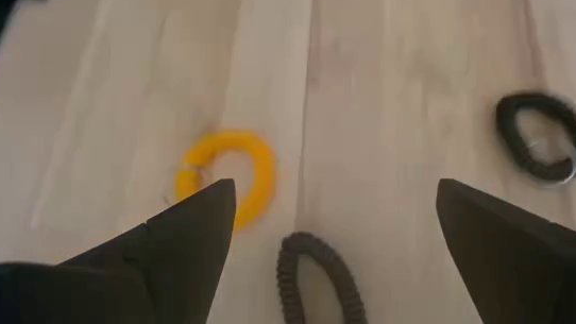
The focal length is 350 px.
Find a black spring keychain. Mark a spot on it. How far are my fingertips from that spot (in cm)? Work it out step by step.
Where the fingertips would meet: at (339, 193), depth ≈ 10.9 cm
Black spring keychain: at (558, 171), depth ≈ 17.6 cm
Forward = object depth - fingertip depth = 17.6 - 10.9 = 6.7 cm
Right of the fingertips ≈ 11.9 cm
Down from the fingertips ≈ 0.1 cm
Distance = √(forward² + right² + down²) = √(6.7² + 11.9² + 0.1²) = 13.7 cm
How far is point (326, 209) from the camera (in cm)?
17.6
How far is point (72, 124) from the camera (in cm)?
19.7
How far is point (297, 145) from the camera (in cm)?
18.8
